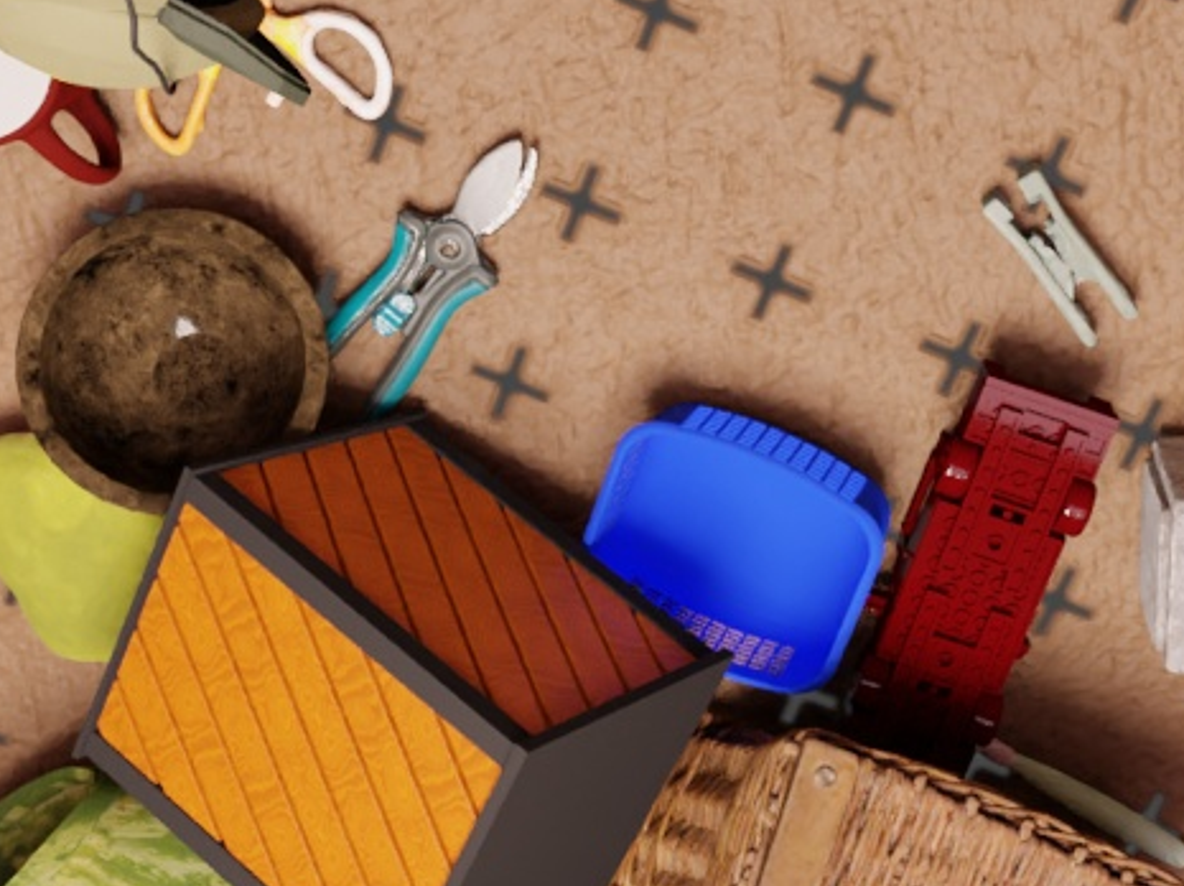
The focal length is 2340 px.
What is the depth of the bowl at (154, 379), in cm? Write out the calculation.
Edge pixels: (16, 355), (329, 357)
Actual size ≈ 12.6 cm
Size in pixels = sqrt((329 - 16)^2 + (357 - 355)^2) = 313 px
Distance = focal length * actual size / size in pixels = 2340 * 12.6 / 313 = 94.2 cm
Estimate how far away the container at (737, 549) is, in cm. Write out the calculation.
Edge pixels: (603, 481), (869, 601)
Actual size ≈ 11.9 cm
Size in pixels = sqrt((869 - 603)^2 + (601 - 481)^2) = 292 px
Distance = focal length * actual size / size in pixels = 2340 * 11.9 / 292 = 95.4 cm
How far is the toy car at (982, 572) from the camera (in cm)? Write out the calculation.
Edge pixels: (1043, 390), (903, 754)
Actual size ≈ 16.1 cm
Size in pixels = sqrt((1043 - 903)^2 + (754 - 390)^2) = 390 px
Distance = focal length * actual size / size in pixels = 2340 * 16.1 / 390 = 96.6 cm
